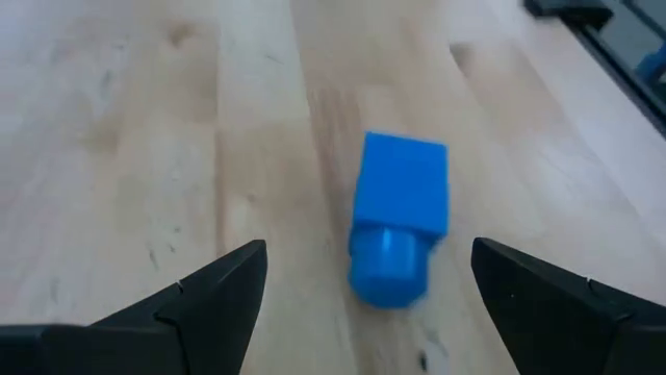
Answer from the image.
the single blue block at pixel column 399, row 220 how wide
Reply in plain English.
The width of the single blue block at pixel column 399, row 220 is 3.2 centimeters.
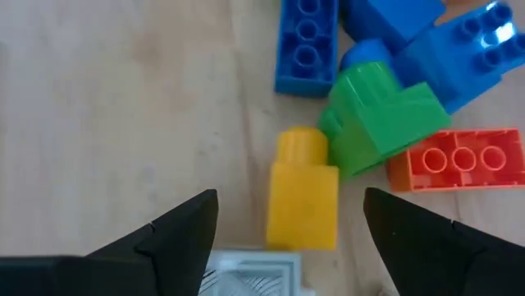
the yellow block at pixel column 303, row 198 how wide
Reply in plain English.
The width of the yellow block at pixel column 303, row 198 is 3.2 centimeters.
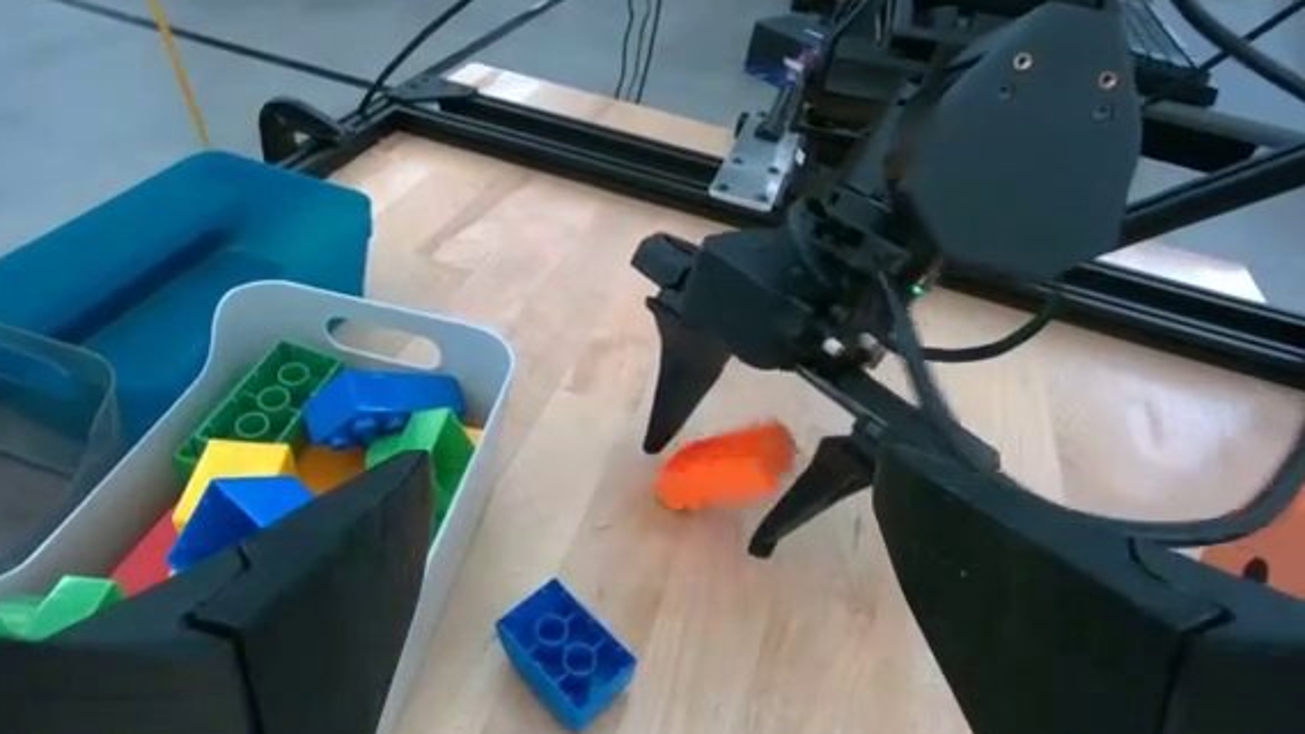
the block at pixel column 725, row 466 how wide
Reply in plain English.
The width of the block at pixel column 725, row 466 is 3.3 centimeters.
